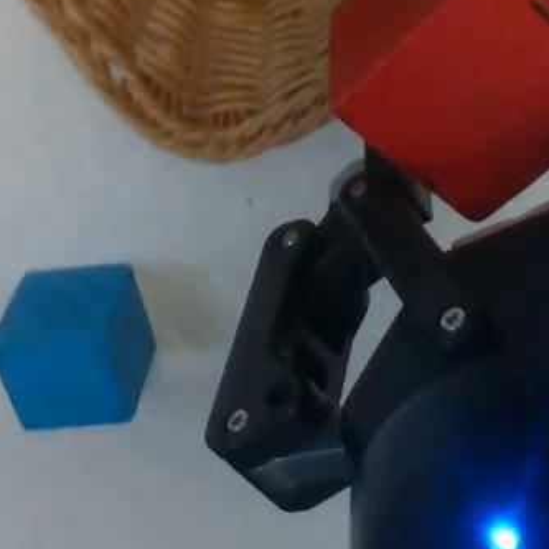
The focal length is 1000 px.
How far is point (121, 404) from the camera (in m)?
0.429
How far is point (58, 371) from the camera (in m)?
0.418
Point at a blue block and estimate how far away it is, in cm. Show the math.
Position in the image: (73, 342)
Edges: (65, 268), (78, 424)
Apparent span = sqrt((78 - 65)^2 + (424 - 268)^2) = 157 px
True span: about 6.8 cm
Distance from the camera = focal length * true span / apparent span = 1000 * 6.8 / 157 = 43.3 cm
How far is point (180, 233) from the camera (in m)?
0.438
